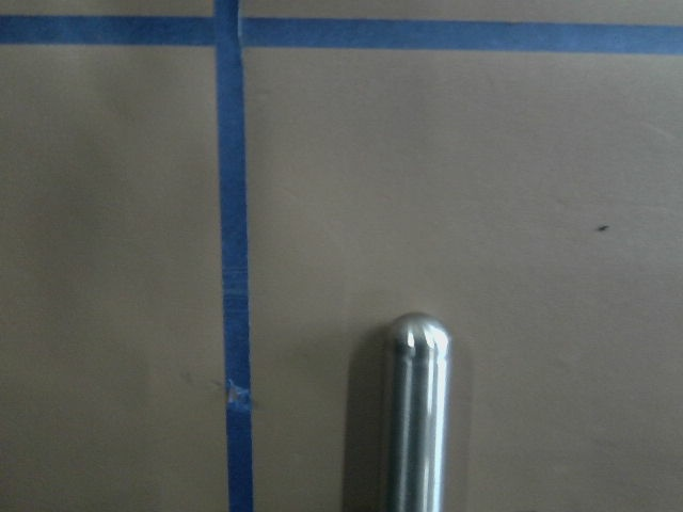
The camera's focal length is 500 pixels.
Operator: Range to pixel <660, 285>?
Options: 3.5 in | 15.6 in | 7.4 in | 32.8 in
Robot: 7.4 in
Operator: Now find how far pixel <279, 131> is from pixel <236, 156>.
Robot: 0.7 in
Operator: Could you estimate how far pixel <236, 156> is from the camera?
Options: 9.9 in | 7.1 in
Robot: 7.1 in
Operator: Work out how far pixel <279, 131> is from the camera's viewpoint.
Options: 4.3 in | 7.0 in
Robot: 7.0 in
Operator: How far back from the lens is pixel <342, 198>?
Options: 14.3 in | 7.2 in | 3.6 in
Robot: 7.2 in
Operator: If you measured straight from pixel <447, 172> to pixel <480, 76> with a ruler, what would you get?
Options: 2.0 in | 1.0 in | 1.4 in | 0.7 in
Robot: 1.4 in
